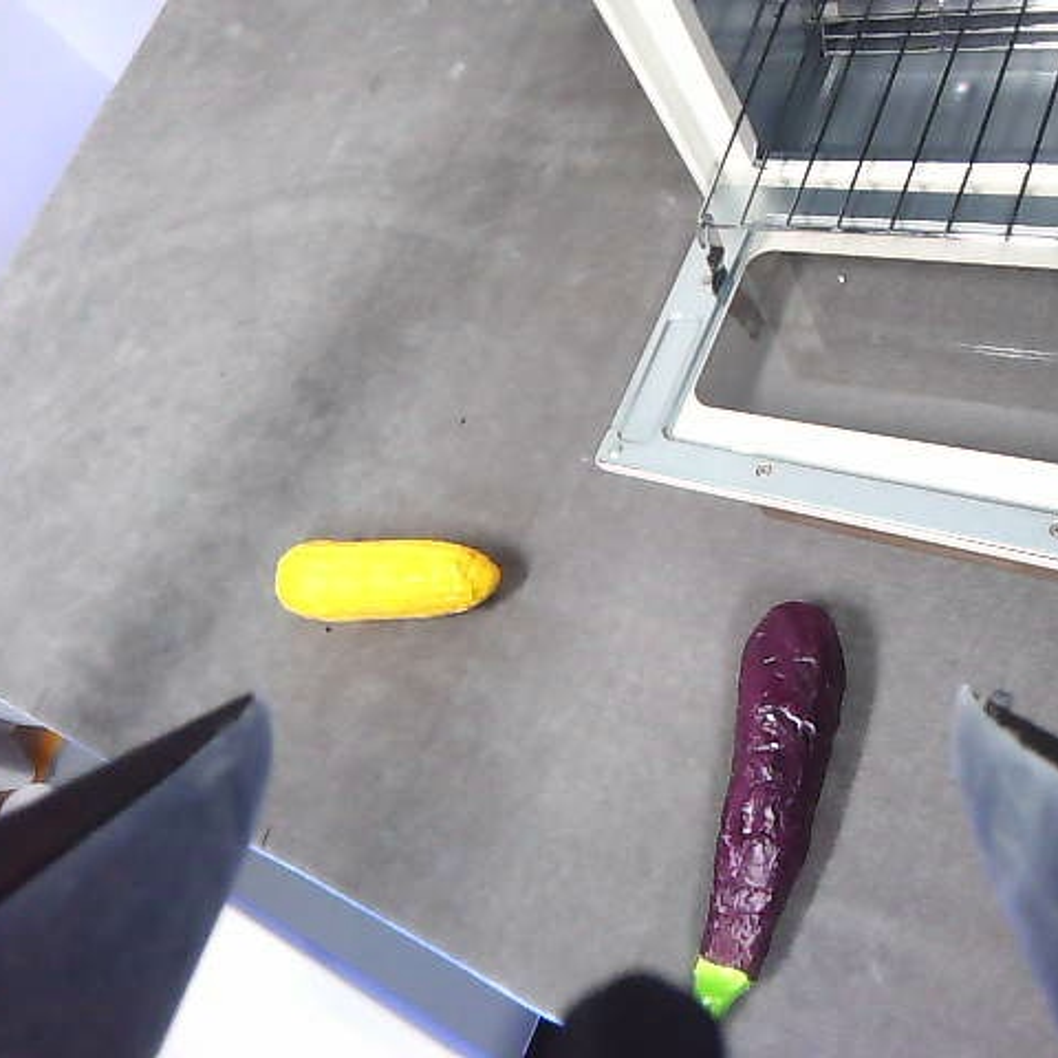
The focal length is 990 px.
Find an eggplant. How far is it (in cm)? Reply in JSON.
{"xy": [792, 660], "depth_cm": 39.3}
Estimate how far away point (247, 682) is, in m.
0.565
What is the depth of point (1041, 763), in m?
0.112
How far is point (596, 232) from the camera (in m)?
0.582
